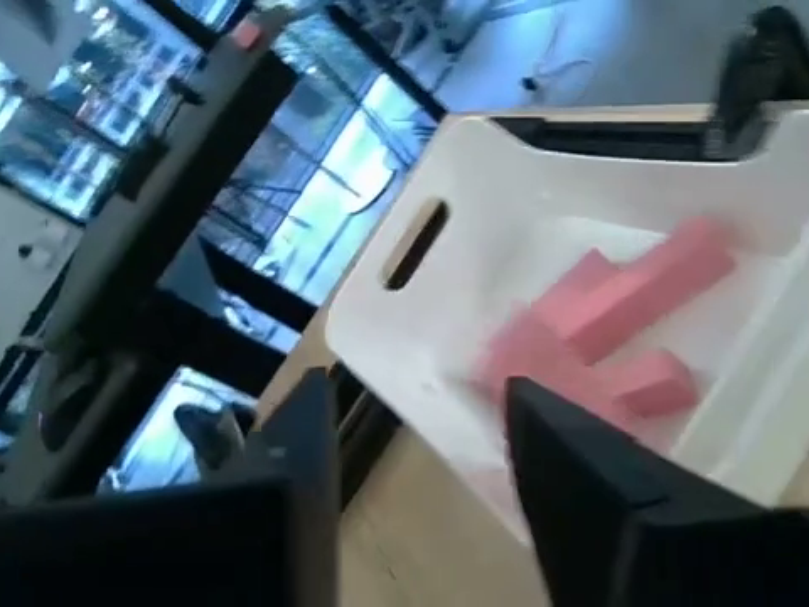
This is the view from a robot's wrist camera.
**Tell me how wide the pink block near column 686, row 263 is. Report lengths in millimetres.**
26 millimetres.

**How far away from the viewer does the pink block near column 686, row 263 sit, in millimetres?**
219 millimetres.

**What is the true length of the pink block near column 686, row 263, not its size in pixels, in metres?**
0.08 metres.

